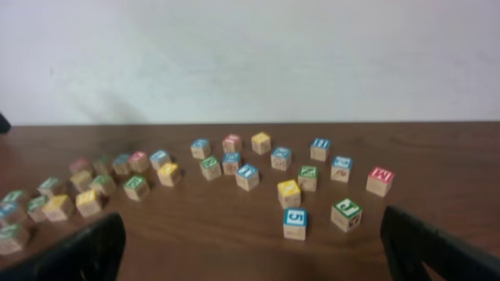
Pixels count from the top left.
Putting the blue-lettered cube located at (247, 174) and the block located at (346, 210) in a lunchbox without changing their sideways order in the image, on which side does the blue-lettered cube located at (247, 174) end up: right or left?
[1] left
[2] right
[1]
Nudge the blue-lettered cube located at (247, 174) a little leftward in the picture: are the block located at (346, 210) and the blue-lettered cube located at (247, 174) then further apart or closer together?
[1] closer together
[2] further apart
[2]
